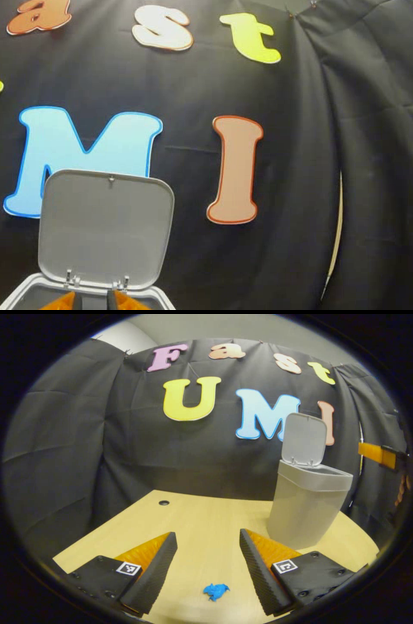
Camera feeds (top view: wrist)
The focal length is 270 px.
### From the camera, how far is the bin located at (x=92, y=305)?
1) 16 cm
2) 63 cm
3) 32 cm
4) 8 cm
3) 32 cm

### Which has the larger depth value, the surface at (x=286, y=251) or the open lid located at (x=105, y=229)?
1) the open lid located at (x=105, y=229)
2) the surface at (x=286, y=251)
2) the surface at (x=286, y=251)

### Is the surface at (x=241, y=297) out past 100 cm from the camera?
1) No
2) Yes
1) No

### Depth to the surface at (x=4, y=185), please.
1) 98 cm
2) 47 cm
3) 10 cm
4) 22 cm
2) 47 cm

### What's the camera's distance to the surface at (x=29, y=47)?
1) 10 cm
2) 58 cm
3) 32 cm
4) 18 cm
2) 58 cm

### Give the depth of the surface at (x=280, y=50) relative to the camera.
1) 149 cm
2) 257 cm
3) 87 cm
3) 87 cm

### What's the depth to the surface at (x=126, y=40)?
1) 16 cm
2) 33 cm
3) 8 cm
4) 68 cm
4) 68 cm

